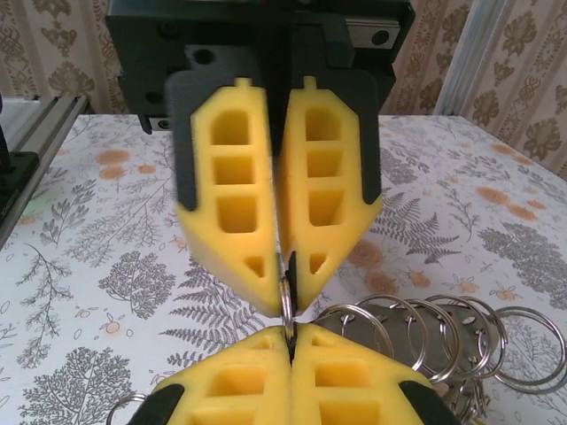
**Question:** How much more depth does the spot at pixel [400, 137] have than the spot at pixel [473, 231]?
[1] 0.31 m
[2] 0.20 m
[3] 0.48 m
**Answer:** [2] 0.20 m

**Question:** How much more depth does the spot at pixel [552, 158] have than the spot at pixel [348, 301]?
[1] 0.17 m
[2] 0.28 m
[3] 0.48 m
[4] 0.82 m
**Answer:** [2] 0.28 m

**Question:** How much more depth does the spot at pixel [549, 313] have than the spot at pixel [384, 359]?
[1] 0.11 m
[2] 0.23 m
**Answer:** [2] 0.23 m

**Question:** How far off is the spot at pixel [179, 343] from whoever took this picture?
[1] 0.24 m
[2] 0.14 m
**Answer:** [1] 0.24 m

